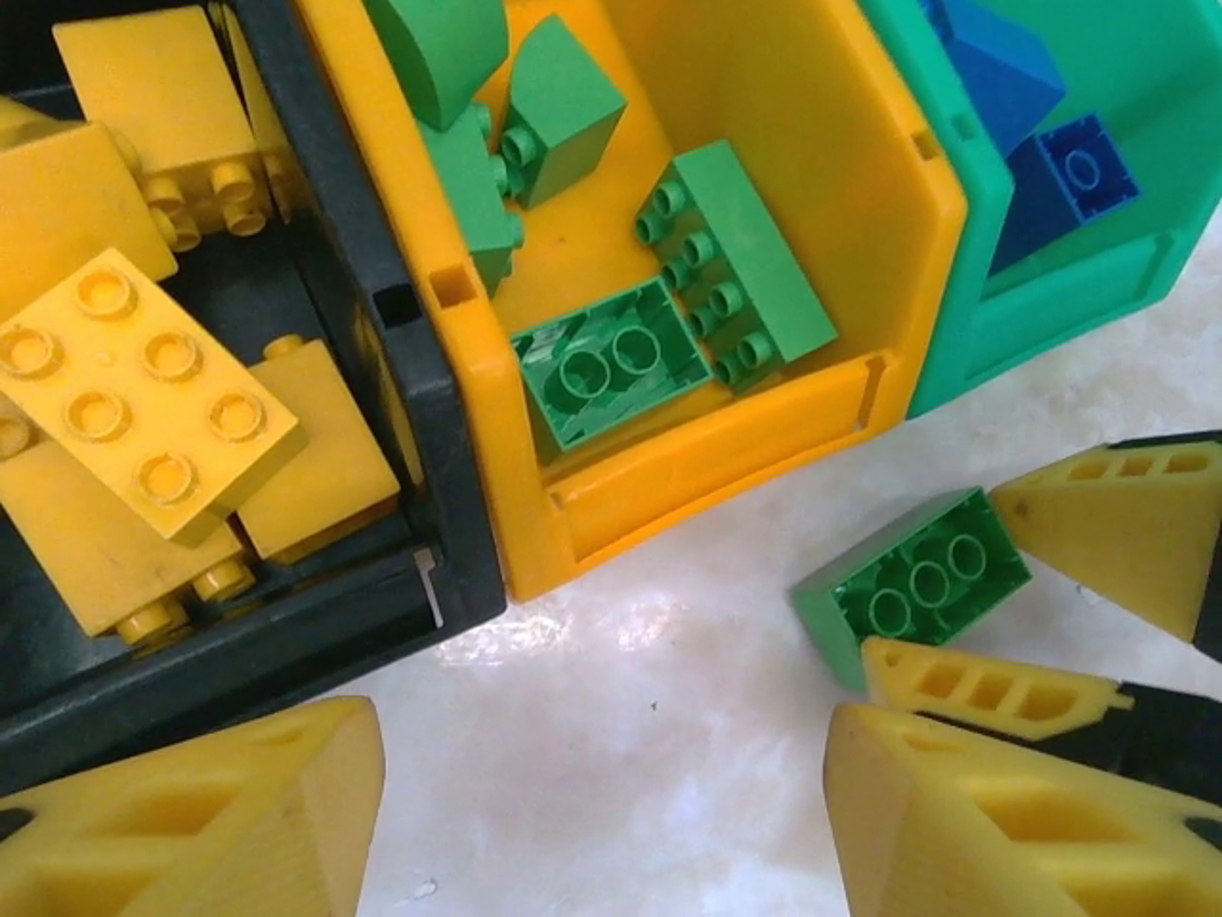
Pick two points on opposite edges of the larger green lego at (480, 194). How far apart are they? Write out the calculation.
Physical size ~ 3.8 cm
Edges: (455, 123), (509, 274)
Apparent size = sqrt((509 - 455)**2 + (274 - 123)**2) = 160 px
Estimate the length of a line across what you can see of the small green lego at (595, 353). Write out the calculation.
Physical size ~ 3.1 cm
Edges: (575, 312), (628, 419)
Apparent size = sqrt((628 - 575)**2 + (419 - 312)**2) = 119 px
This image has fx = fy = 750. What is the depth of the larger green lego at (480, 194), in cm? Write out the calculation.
Distance = focal length * physical size / apparent size = 750 * 3.8 / 160 = 17.8 cm
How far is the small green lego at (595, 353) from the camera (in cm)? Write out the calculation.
Distance = focal length * physical size / apparent size = 750 * 3.1 / 119 = 19.5 cm
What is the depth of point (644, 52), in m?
0.234
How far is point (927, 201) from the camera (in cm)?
16.8
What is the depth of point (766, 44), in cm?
19.1
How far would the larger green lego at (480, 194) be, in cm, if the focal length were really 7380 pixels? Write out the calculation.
Distance = focal length * physical size / apparent size = 7380 * 3.8 / 160 = 175.3 cm
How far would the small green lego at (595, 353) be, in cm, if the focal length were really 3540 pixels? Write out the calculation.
Distance = focal length * physical size / apparent size = 3540 * 3.1 / 119 = 92.2 cm
